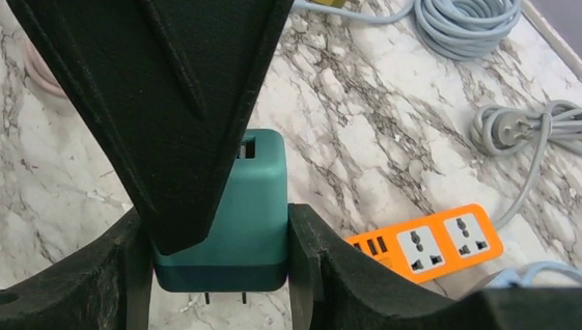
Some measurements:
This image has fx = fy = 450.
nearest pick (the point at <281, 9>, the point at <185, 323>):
the point at <281, 9>
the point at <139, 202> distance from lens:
105 millimeters
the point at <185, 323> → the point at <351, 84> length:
284 millimeters
